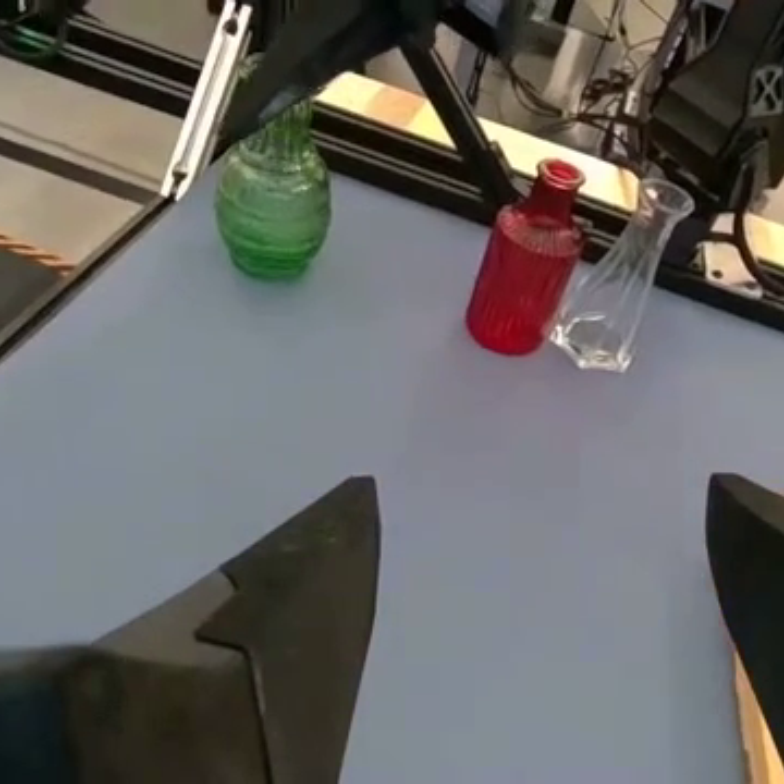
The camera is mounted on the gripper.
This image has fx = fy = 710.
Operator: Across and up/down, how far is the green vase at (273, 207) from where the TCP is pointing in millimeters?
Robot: left 133 millimetres, then up 10 millimetres
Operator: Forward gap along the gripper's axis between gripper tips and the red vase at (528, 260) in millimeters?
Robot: 342 millimetres
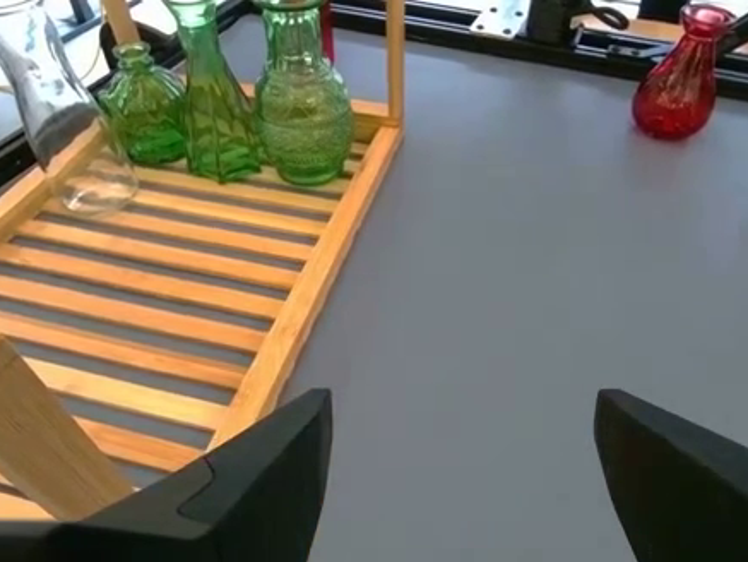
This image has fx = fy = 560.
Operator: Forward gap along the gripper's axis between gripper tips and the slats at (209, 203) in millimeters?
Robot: 321 millimetres
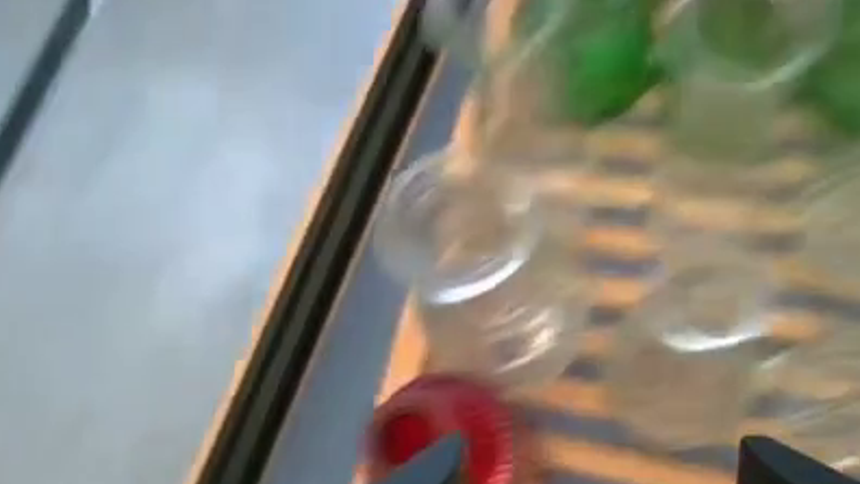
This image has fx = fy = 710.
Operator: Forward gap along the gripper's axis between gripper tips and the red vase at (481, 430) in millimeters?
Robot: 164 millimetres
